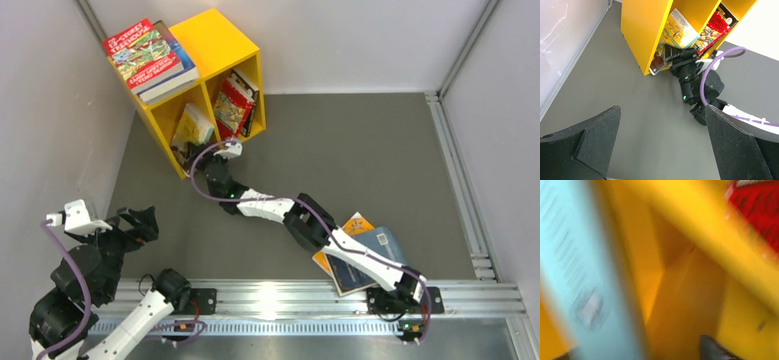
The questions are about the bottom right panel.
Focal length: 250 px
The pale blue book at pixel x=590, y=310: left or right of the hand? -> Left.
